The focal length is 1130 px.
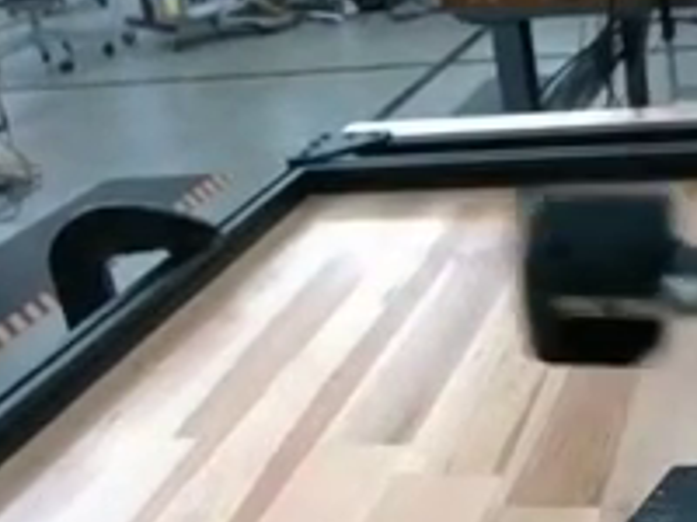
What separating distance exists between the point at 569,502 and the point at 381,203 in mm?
404

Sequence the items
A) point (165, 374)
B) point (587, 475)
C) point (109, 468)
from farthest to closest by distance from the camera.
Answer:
1. point (165, 374)
2. point (109, 468)
3. point (587, 475)

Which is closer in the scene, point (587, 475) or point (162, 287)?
point (587, 475)

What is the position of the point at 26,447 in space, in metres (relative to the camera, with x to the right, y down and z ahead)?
(-0.143, 0.087, 0.565)

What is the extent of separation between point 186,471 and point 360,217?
0.999ft

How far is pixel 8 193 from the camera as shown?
145.81 inches

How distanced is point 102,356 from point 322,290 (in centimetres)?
12.4

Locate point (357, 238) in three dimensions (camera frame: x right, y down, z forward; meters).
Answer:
(0.009, -0.014, 0.747)

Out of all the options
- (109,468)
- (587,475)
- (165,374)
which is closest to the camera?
(587,475)

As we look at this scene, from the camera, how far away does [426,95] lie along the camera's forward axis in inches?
143.32

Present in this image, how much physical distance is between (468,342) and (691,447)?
156mm

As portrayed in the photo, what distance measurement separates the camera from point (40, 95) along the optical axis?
4.67 metres

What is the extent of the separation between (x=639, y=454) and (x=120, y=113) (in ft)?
12.64

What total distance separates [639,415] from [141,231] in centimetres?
35.3

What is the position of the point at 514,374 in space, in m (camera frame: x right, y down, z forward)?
(0.078, 0.053, 0.534)

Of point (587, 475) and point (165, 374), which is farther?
point (165, 374)

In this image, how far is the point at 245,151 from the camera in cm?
346.1

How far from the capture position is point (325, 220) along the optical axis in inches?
31.03

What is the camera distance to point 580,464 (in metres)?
0.45

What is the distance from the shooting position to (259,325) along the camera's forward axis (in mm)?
645

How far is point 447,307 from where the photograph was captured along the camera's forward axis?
2.035 ft

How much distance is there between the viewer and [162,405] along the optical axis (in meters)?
0.58

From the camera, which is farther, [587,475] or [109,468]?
[109,468]
